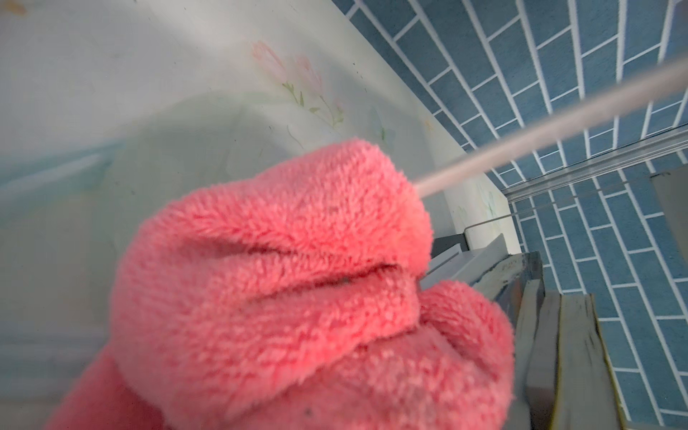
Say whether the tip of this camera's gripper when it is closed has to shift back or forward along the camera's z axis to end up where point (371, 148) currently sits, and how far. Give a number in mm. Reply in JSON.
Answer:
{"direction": "back", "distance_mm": 28}

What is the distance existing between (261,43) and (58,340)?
16.5 centimetres

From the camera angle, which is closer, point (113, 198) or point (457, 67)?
point (113, 198)

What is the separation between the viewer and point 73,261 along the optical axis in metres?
0.073

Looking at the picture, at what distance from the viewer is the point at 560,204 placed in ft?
1.953

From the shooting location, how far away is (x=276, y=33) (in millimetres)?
164

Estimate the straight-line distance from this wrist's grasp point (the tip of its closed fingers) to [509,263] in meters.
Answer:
0.151

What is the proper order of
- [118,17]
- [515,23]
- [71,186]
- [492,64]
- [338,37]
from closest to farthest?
1. [71,186]
2. [118,17]
3. [338,37]
4. [515,23]
5. [492,64]

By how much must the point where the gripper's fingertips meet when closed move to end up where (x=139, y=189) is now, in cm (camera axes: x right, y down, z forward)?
(-7.3, -6.5, -0.6)

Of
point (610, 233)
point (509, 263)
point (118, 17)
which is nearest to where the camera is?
point (118, 17)

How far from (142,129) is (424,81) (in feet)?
1.183

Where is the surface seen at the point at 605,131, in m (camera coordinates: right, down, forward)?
(0.544, -0.188, 0.486)

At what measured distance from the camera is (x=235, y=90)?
130mm

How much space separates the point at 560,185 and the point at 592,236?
130 mm

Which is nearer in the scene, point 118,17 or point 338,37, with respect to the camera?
point 118,17

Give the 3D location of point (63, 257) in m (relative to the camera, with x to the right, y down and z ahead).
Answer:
(-0.082, 0.007, 0.072)

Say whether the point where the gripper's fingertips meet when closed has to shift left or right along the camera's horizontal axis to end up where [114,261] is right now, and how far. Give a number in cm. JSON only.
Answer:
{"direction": "left", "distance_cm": 7.3}

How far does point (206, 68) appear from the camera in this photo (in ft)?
0.397

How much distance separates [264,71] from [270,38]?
1.13 inches

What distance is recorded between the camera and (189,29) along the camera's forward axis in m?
0.120

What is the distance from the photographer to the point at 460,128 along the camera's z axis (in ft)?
1.450

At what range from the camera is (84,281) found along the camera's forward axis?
0.241 feet

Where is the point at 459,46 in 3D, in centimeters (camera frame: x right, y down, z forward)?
(15.6, -21.7, 30.4)

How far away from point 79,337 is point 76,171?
0.049 meters

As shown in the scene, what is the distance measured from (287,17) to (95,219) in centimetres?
17.8

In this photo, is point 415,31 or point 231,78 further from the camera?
point 415,31

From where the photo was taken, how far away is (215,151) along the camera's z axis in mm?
114
